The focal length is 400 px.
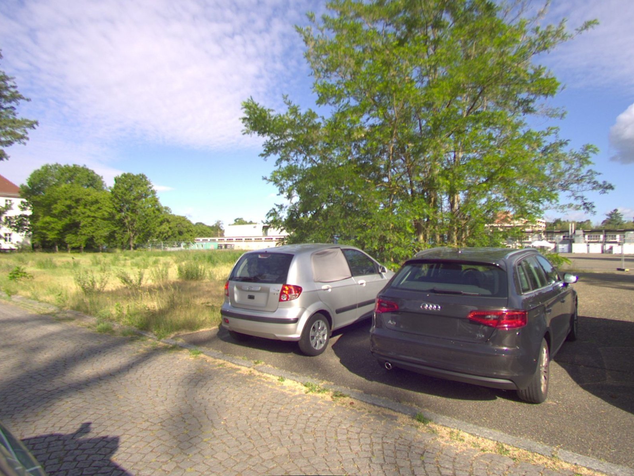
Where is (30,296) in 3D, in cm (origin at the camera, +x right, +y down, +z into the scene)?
(-835, 166, 1146)

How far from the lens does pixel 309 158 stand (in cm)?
1035

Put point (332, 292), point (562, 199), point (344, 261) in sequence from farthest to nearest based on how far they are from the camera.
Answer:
point (562, 199), point (344, 261), point (332, 292)

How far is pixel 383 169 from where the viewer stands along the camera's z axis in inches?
507

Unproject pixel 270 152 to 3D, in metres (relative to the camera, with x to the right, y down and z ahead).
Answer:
(-1.16, -2.05, 9.69)

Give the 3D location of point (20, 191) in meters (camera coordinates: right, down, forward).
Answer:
(-58.11, -8.75, 77.01)

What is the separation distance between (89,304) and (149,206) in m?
50.6

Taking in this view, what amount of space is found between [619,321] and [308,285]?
5.68 meters

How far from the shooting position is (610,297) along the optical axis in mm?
9264

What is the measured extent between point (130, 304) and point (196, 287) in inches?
160

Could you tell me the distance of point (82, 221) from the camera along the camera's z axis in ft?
197

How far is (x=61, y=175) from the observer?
77.2m

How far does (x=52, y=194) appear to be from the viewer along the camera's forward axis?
61899mm

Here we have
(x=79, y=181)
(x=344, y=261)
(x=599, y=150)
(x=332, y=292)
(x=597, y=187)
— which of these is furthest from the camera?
(x=79, y=181)

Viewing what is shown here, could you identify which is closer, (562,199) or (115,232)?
(562,199)

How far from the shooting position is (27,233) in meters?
74.8

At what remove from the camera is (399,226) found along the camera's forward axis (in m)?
9.03

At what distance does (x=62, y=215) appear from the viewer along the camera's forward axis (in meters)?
63.9

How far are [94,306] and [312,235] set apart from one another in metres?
5.27

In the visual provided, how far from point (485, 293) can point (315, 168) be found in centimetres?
612

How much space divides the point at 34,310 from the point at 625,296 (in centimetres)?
1449

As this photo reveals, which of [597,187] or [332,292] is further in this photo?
[597,187]

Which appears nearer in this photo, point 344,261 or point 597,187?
point 344,261
